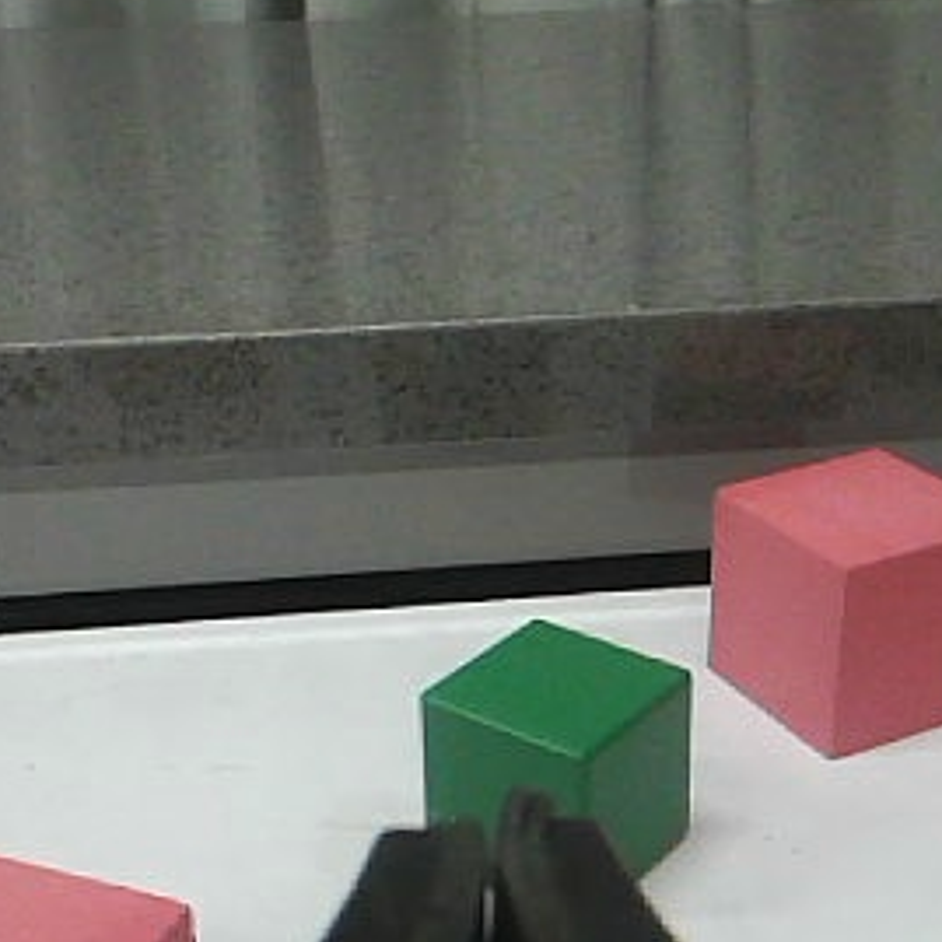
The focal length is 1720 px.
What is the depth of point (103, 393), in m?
0.506
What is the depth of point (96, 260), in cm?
57.0
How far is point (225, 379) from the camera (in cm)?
50.7
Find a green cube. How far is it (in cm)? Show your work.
Position in the image: (572, 719)
Opposite edges: (421, 701), (687, 775)
Apparent span = sqrt((687 - 421)^2 + (775 - 701)^2) = 276 px
Physical span ≈ 6.7 cm
Depth = focal length * physical span / apparent span = 1720 * 6.7 / 276 = 41.8 cm
